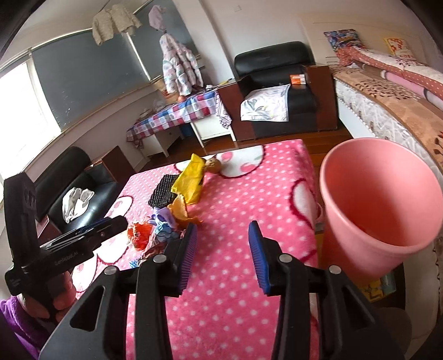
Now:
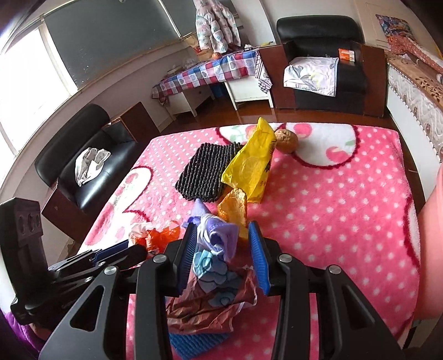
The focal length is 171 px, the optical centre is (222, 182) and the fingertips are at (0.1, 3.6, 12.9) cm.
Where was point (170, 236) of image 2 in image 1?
[146, 226]
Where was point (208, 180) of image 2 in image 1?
[167, 195]
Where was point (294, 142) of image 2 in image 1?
[218, 165]
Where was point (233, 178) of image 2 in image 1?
[177, 189]
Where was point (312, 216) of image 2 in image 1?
[225, 204]
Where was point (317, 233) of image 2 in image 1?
[227, 213]
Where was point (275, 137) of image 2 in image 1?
[204, 164]
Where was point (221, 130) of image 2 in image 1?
[177, 164]
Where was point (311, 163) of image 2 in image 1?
[229, 176]
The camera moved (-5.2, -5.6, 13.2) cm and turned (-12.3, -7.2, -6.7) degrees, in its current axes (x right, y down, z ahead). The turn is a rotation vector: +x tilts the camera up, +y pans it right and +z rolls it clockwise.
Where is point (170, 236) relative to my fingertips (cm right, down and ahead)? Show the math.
Match in image 1: (146, 226)
Lens distortion: small
Corrected for the turn = (146, 226) rotated by (12.3, 7.2, 6.7) degrees = (170, 180)
Parallax in y = 180 - 236 = -56 px
Pixels from centre = 180 - 182 = -2 px
Depth = (focal length × move down - pixels from centre × move ahead) / parallax = (171 × (-5.6) - (-2) × 13.2) / (-56) = (-957.6 - (-26.4)) / (-56) = -931.2 / (-56) = 16.6 cm
Right of the camera ≈ -5.4 cm
Down from the camera ≈ 5.6 cm
Offset = (right, down, depth) - fingertips = (-5.4, 5.6, 16.6) - (0.1, 3.6, 12.9) = (-5.5, 2.0, 3.7) cm
Between the fingers? no
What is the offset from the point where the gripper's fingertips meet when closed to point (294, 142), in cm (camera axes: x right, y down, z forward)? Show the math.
Match in image 1: (218, 165)
Lens distortion: too large to triangulate
Depth ≈ 20.8 cm
Right of the camera ≈ 9.6 cm
Down from the camera ≈ -5.3 cm
Offset = (right, down, depth) - fingertips = (9.6, -5.3, 20.8) - (0.1, 3.6, 12.9) = (9.5, -8.9, 7.9) cm
Between the fingers? no
